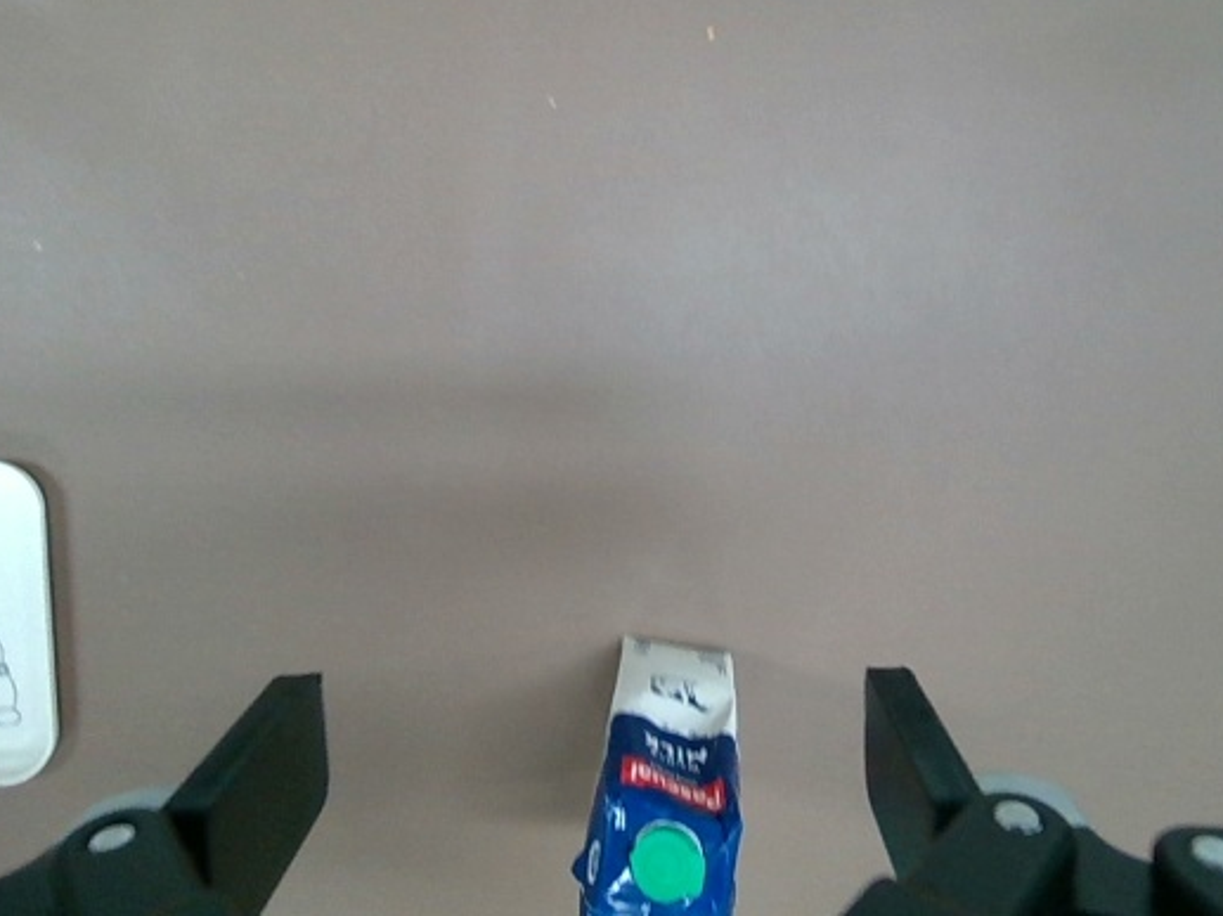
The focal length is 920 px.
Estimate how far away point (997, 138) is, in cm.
61.4
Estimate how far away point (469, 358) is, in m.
0.616
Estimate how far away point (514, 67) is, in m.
0.610
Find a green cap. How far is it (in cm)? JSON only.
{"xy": [668, 867], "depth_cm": 42.8}
